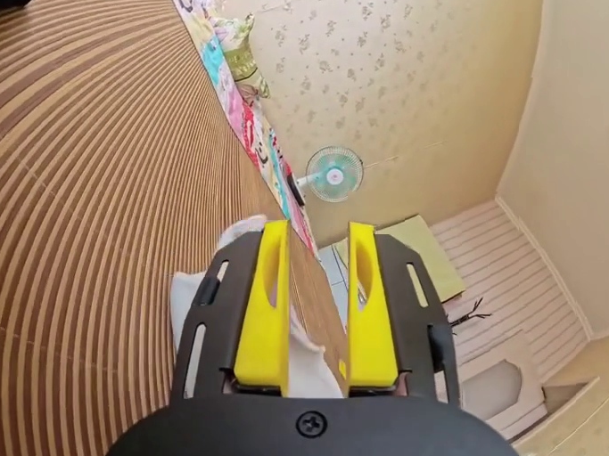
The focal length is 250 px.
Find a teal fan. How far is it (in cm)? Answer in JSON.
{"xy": [333, 173], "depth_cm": 195.5}
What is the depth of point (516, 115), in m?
2.353
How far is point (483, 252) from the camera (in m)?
3.127
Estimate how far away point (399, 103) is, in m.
2.013
